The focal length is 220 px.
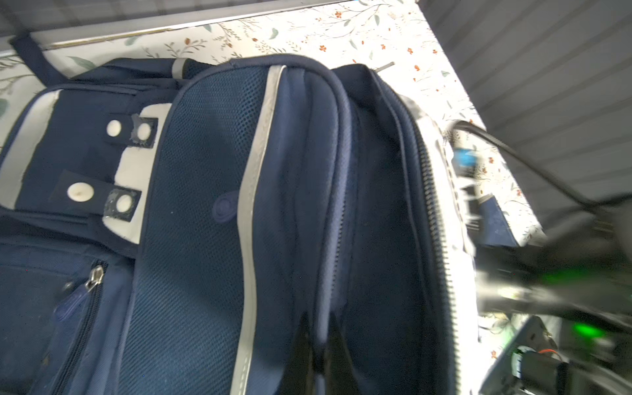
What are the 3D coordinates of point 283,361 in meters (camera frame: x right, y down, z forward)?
(-0.014, 0.068, 0.099)

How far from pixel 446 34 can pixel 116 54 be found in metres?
0.69

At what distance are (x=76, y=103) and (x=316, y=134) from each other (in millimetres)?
312

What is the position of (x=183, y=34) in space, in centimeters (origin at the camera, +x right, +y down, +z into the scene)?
(-20.4, -23.6, 34.1)

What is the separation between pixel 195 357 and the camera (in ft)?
0.39

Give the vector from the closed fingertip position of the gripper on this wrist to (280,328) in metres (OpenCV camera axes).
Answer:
(-0.015, 0.004, 0.006)

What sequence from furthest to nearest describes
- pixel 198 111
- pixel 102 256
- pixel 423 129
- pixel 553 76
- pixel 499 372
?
pixel 553 76
pixel 499 372
pixel 102 256
pixel 198 111
pixel 423 129

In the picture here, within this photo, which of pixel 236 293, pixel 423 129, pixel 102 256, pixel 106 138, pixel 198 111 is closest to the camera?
pixel 423 129

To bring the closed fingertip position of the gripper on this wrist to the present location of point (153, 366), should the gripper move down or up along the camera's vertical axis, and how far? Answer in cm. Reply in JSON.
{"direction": "down", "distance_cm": 3.9}

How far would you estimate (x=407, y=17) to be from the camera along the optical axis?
0.51 meters

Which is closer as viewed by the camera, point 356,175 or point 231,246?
point 356,175

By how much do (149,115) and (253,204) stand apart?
203mm

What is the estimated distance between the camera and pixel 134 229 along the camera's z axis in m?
0.20

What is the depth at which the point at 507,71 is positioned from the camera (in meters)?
0.50

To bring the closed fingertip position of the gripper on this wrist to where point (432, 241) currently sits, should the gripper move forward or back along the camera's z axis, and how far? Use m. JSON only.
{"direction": "back", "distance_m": 0.024}

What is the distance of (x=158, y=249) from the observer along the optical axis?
0.14 metres

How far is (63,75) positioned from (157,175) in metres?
0.25

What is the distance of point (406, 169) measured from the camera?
8.1 cm

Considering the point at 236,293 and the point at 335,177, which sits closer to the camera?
the point at 335,177

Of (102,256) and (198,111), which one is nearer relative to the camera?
(198,111)

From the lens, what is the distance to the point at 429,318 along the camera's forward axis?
72 millimetres

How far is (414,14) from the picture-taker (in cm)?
52.0

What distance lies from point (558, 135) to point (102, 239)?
775mm

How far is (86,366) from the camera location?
17.5 cm

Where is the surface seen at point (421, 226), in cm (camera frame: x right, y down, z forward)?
(3.5, 0.9, 7.3)

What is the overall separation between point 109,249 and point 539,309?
0.37 metres

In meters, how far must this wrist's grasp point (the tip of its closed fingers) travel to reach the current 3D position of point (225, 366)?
0.06
